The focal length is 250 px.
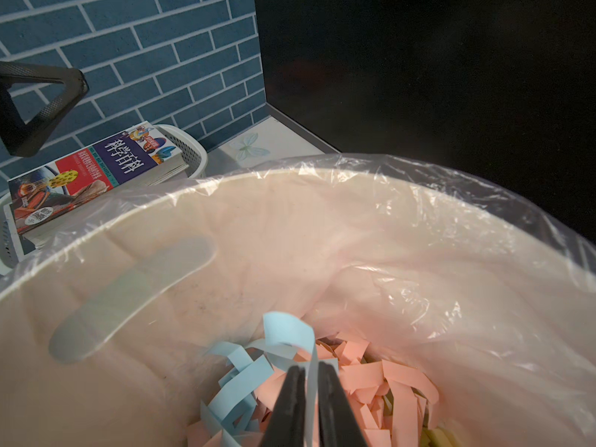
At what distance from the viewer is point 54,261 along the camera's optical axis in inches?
4.29

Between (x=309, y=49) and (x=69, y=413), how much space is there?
32.5 cm

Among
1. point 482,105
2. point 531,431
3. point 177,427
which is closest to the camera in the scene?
point 531,431

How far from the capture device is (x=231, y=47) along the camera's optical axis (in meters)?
0.640

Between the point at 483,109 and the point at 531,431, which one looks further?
the point at 483,109

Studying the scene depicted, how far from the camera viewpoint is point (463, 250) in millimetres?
123

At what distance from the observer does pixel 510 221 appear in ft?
0.344

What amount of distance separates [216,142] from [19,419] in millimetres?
704

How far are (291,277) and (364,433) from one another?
131 mm

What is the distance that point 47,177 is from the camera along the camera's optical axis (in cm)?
45.7

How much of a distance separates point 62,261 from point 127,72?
55.8 centimetres

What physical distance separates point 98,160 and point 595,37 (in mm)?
632

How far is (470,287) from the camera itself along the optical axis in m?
0.129

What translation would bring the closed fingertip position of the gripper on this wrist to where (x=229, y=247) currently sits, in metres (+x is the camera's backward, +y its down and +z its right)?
(-0.069, -0.038, -0.047)

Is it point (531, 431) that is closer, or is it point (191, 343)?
point (531, 431)

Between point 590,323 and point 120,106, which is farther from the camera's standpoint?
point 120,106

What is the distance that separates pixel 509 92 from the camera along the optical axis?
16.2cm

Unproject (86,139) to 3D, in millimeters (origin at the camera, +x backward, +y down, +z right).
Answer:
(-523, -158, -428)

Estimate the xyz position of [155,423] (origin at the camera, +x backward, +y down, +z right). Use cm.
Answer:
(-18.3, 13.7, -10.5)

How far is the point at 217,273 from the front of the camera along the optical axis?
0.172 metres

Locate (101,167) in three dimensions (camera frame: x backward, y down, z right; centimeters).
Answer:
(-46.7, -9.5, -35.6)

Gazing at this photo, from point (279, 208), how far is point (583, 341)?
0.468ft

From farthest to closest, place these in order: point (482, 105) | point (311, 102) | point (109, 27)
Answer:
point (109, 27), point (311, 102), point (482, 105)

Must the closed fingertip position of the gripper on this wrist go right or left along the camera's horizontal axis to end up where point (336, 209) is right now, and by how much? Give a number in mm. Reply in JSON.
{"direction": "right", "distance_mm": 20}

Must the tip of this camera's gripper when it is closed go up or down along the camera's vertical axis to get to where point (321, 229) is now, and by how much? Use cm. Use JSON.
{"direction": "up", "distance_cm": 4.9}

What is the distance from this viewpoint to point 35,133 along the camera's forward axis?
0.193 metres

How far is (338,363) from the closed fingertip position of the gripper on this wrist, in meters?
0.176
